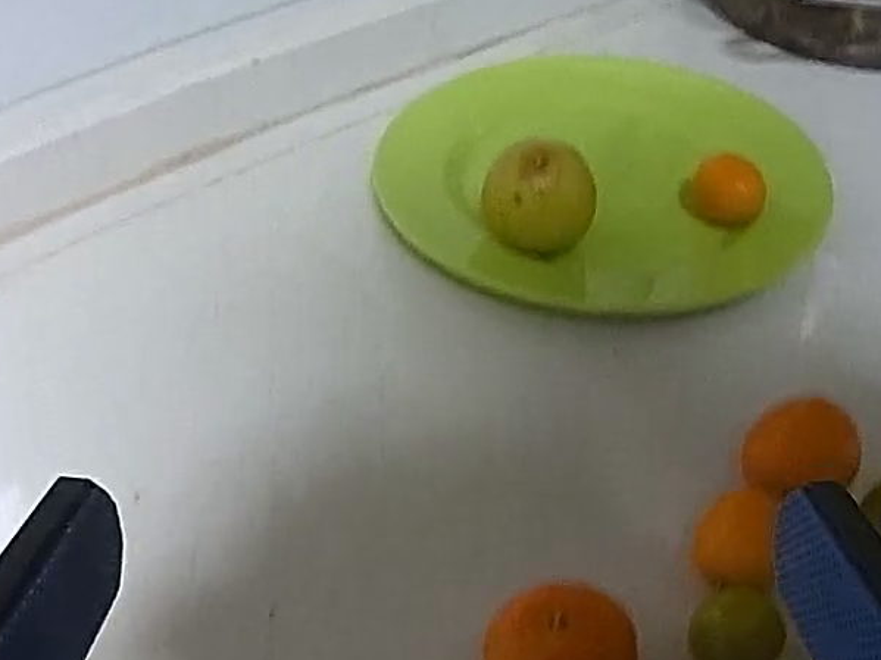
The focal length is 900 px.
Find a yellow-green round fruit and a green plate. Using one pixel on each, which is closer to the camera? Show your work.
Yellow-green round fruit: pixel (534, 190), depth ≈ 36.1 cm
Green plate: pixel (649, 124), depth ≈ 47.9 cm
Comparison: 36.1 < 47.9
Closer to the camera: yellow-green round fruit
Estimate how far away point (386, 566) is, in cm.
27.3
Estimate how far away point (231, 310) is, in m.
0.374
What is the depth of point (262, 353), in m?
0.353
